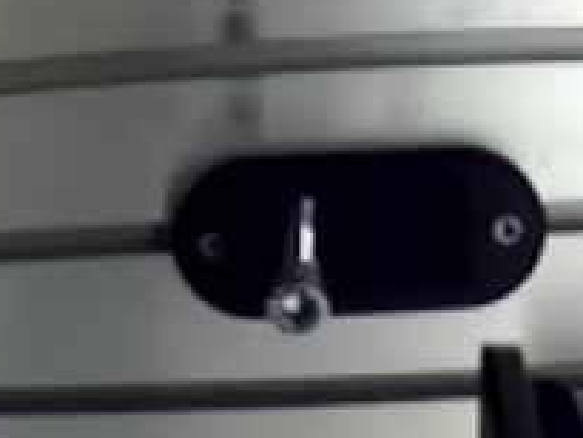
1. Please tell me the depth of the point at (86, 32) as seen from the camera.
Along the camera's viewing axis, the point at (86, 32) is 0.303 metres out.
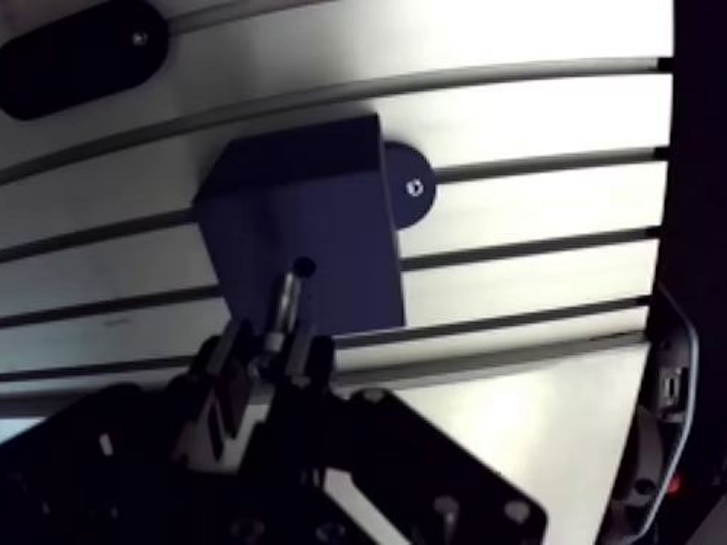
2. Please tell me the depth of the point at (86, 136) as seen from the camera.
Along the camera's viewing axis, the point at (86, 136) is 0.262 metres out.
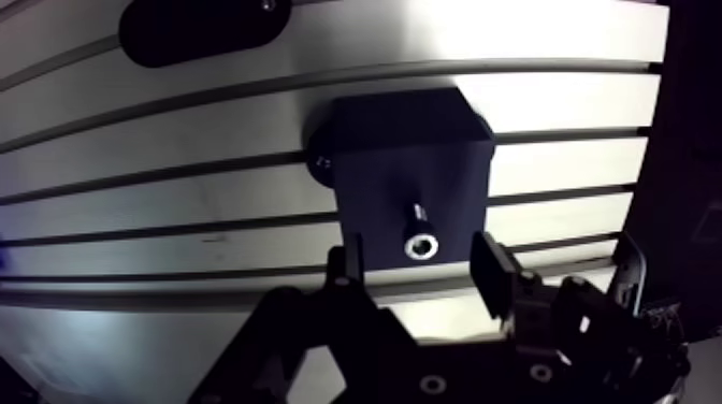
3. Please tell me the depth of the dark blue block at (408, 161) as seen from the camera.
Along the camera's viewing axis, the dark blue block at (408, 161) is 0.184 metres out.
